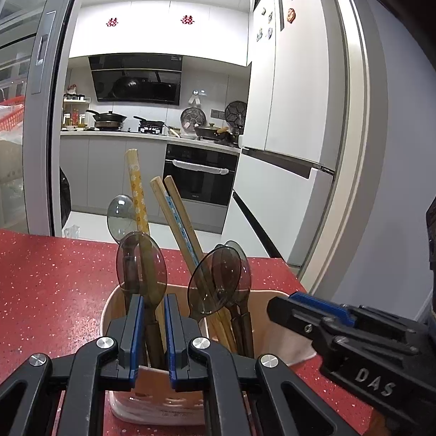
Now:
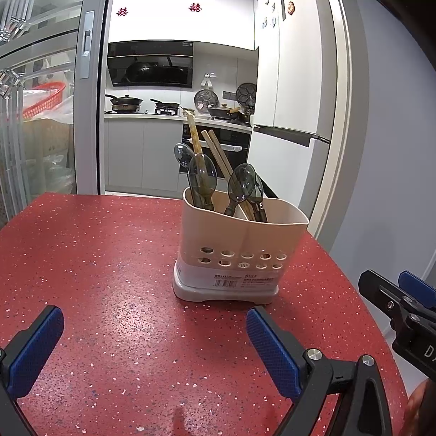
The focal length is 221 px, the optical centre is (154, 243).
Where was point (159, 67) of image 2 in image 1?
[147, 82]
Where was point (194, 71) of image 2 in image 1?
[182, 88]
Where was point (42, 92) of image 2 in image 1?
[5, 108]
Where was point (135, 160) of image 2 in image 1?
[115, 182]
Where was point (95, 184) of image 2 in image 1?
[47, 223]
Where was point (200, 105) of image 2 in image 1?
[187, 124]
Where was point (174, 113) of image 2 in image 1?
[159, 132]
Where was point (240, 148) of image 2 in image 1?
[227, 171]
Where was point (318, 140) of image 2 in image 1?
[321, 170]
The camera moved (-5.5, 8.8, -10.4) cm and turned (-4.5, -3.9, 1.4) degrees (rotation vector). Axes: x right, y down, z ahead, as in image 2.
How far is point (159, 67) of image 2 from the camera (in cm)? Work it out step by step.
Same point in image 1: (147, 82)
Lens distortion: too large to triangulate
Depth by eye ~ 178.6 cm
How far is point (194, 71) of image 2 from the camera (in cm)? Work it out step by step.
Same point in image 1: (182, 88)
Lens distortion: too large to triangulate
Depth by eye ~ 177.3 cm
